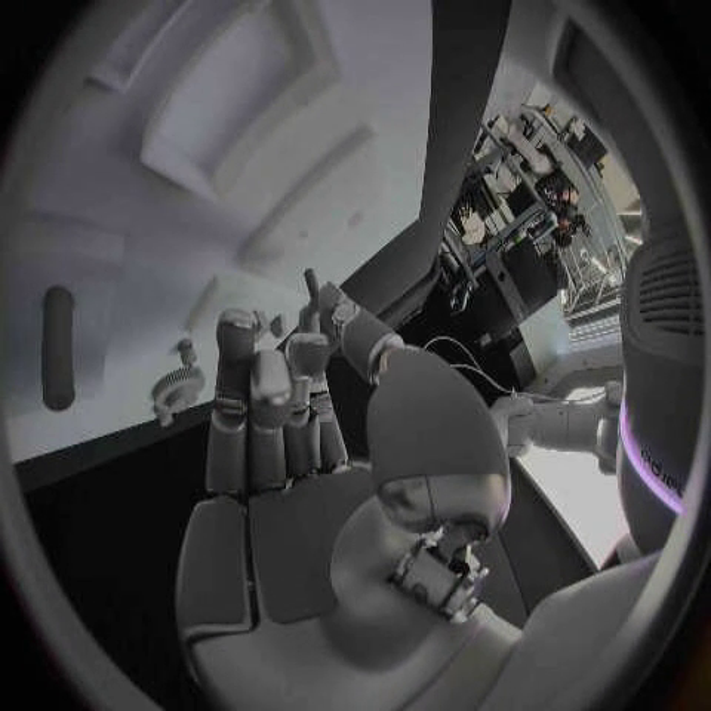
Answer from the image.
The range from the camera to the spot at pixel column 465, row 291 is 909 mm.
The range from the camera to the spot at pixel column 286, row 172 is 90 mm.
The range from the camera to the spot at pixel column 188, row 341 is 141 mm.
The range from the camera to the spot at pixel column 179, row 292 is 100 mm.
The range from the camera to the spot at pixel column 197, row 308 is 123 mm.
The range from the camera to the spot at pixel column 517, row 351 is 2817 mm.
